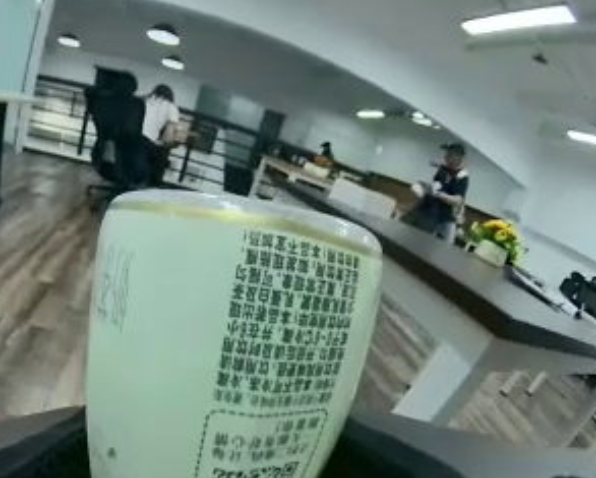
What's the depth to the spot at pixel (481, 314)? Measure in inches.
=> 12.9 in
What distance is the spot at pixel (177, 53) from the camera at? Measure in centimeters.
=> 458.9 cm
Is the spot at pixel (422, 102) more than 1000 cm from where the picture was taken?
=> no
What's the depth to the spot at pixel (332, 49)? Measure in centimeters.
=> 382.2 cm
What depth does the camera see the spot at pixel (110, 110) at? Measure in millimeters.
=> 1743 mm
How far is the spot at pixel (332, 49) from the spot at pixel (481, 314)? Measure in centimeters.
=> 432.4 cm
